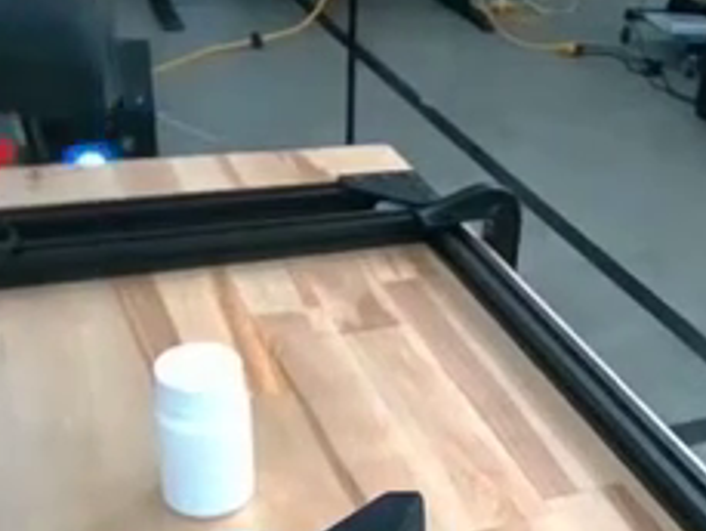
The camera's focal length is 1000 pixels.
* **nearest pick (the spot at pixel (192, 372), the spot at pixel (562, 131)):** spot at pixel (192, 372)
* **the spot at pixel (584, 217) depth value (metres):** 2.93
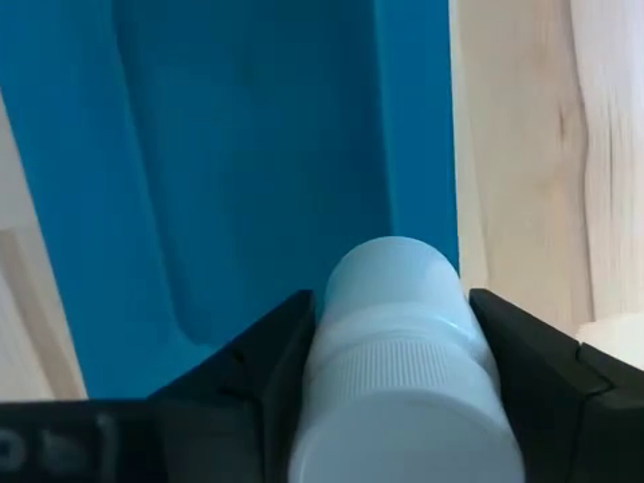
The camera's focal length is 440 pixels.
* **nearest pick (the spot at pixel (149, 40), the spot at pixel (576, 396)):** spot at pixel (576, 396)
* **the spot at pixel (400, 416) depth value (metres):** 0.06
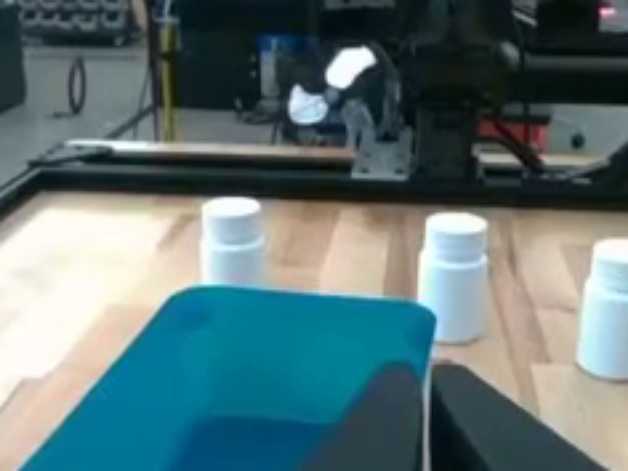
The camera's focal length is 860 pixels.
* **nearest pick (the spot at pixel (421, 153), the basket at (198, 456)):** basket at (198, 456)
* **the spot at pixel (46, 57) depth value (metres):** 4.70
